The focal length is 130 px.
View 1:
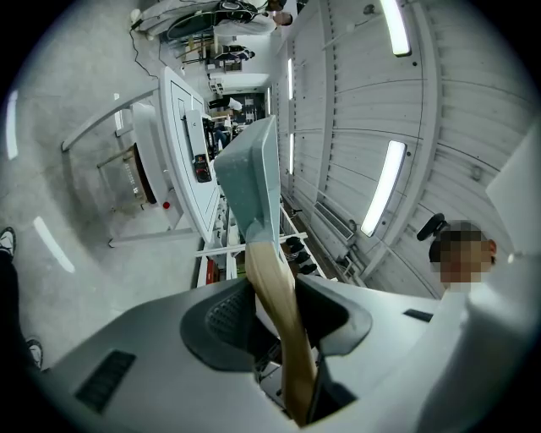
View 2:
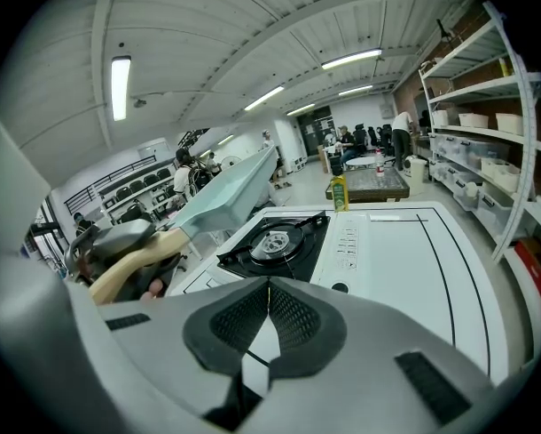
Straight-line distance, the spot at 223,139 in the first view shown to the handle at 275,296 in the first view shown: 4.77 meters.
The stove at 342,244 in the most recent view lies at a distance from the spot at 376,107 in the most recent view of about 7.10 meters.
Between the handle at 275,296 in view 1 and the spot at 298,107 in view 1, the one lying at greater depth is the spot at 298,107 in view 1.
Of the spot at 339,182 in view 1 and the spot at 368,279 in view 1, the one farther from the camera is the spot at 339,182 in view 1.
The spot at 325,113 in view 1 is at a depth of 2.05 meters.
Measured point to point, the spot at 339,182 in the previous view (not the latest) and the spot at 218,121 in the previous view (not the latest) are 4.66 meters apart.
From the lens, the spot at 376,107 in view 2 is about 3.64 meters away.
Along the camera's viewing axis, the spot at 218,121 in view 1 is 3.92 meters out.
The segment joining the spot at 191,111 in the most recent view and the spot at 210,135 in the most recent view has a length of 3.53 meters.
